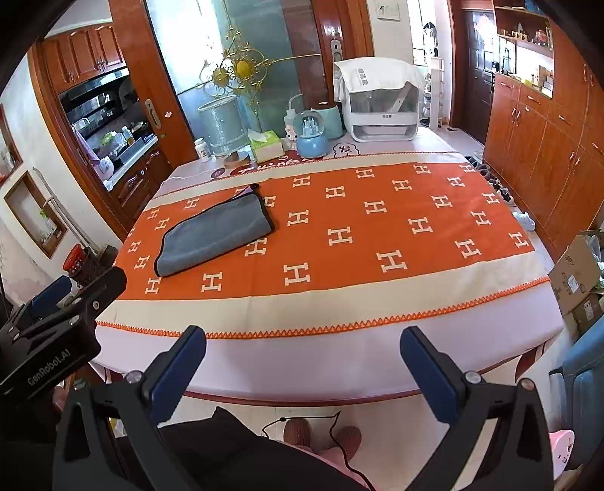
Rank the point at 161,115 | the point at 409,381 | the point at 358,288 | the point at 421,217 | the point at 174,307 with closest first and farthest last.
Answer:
1. the point at 409,381
2. the point at 358,288
3. the point at 174,307
4. the point at 421,217
5. the point at 161,115

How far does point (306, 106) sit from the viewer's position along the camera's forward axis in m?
0.770

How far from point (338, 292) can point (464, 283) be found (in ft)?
0.767

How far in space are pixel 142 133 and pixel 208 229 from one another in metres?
1.993

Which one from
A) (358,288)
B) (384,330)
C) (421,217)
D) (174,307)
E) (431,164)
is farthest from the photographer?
(431,164)

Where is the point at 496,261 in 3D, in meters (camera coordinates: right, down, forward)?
(0.392, 0.004, 0.345)

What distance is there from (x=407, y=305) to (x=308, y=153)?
1.787ft

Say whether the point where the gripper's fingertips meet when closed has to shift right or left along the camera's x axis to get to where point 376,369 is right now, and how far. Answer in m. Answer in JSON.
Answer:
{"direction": "right", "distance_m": 0.103}

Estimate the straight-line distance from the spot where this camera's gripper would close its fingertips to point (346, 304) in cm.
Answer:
24.5

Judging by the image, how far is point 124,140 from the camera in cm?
128.8

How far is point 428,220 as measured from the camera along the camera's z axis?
1.448ft

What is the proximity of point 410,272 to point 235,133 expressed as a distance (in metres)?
0.650

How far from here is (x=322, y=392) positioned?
0.287 m

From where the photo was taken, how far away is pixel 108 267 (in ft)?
4.272

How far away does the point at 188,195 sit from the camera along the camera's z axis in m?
0.686

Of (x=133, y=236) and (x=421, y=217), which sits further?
(x=133, y=236)

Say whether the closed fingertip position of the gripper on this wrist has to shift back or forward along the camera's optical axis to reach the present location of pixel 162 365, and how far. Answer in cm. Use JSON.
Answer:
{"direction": "back", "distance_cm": 5.1}

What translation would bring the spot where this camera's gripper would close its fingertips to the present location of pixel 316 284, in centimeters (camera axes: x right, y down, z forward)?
(2.2, 0.6, 26.6)

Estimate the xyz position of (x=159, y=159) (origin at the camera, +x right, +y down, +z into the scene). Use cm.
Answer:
(-131.7, -91.4, 166.5)

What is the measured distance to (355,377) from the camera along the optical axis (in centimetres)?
29.0

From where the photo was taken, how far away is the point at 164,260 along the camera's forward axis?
1.530 ft

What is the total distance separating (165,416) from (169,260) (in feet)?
1.558

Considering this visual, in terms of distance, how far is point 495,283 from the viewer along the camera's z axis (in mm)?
320

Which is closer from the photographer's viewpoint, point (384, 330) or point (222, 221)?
point (384, 330)

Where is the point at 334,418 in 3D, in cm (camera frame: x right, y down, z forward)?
(13.9, 70.1, 83.8)

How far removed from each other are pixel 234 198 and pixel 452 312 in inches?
22.60

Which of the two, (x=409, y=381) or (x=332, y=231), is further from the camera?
(x=332, y=231)
